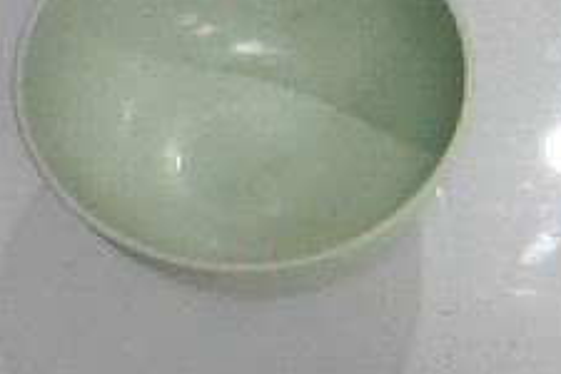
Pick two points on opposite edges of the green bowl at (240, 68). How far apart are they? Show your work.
True span ≈ 12.7 cm
Opposite edges: (18, 83), (465, 83)
Span in pixels = 465 − 18 = 447 px
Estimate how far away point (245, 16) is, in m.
0.404
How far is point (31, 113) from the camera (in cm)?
34.5
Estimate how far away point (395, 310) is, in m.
0.396
